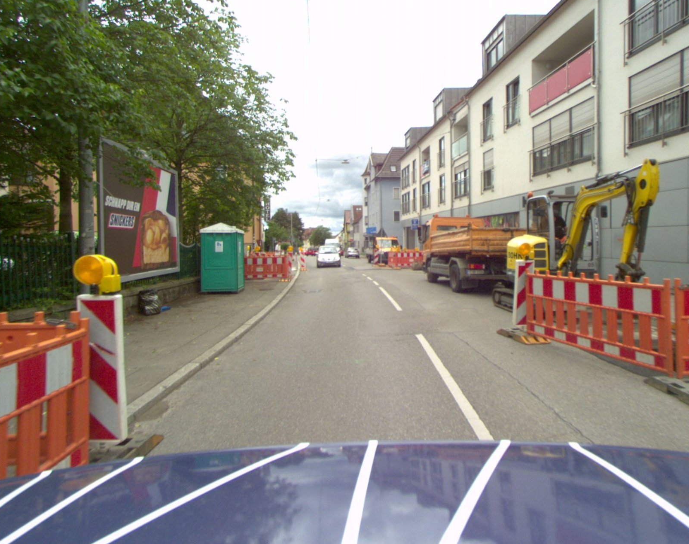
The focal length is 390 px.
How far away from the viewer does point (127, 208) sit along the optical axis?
8483 mm

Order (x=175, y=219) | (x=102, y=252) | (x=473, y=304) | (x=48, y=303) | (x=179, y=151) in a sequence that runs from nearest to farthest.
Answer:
(x=48, y=303) < (x=102, y=252) < (x=473, y=304) < (x=175, y=219) < (x=179, y=151)

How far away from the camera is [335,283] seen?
1651cm

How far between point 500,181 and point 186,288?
51.5ft

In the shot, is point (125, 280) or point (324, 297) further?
point (324, 297)

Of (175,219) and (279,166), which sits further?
(279,166)

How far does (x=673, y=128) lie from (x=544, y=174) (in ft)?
19.4

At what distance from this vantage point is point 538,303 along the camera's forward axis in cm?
550

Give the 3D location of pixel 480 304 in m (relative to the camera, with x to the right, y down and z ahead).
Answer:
(3.67, 0.85, 10.24)

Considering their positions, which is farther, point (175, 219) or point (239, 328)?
point (175, 219)

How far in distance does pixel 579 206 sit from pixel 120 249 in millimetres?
8860

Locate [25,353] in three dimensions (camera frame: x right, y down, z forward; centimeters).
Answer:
(-198, 50, 266)

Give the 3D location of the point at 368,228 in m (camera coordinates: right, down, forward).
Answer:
(4.20, -7.06, 62.82)

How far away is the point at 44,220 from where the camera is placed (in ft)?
21.3

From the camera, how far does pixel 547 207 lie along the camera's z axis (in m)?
7.63

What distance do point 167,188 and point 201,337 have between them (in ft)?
16.4

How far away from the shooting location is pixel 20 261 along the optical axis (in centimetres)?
580

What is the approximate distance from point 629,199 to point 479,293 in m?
7.38

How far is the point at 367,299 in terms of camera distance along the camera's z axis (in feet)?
36.7

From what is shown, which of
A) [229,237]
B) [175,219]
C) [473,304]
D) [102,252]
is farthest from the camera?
[229,237]

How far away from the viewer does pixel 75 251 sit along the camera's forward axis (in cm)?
695

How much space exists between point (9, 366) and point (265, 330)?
554 centimetres

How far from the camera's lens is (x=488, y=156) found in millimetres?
20980
